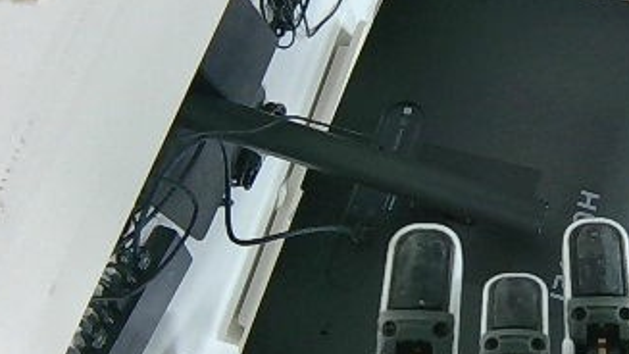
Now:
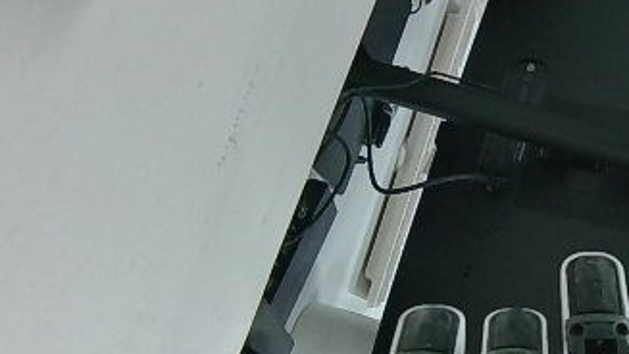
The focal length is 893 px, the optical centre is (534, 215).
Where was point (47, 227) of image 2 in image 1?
out of view
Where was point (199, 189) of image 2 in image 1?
out of view
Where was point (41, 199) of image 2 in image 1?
out of view
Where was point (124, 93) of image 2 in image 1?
out of view
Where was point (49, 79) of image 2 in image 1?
out of view
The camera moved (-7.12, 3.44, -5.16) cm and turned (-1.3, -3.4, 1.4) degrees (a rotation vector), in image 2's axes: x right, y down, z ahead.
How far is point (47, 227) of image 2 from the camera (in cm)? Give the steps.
In image 1: out of view, so can't triangulate
Depth ≈ 38.6 cm
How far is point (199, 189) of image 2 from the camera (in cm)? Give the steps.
In image 1: out of view, so can't triangulate
Depth ≈ 50.4 cm
